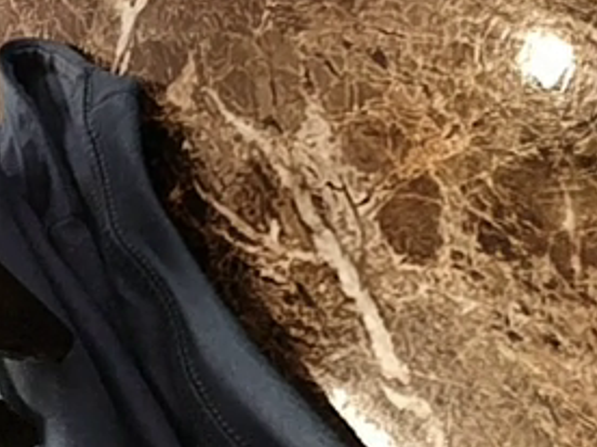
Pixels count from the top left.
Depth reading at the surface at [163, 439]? 171 millimetres
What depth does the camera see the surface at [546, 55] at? 127 millimetres
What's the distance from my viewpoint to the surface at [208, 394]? 173 millimetres
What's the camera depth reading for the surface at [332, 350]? 160 millimetres
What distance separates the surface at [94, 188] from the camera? 209 millimetres
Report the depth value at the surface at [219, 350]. 172 millimetres
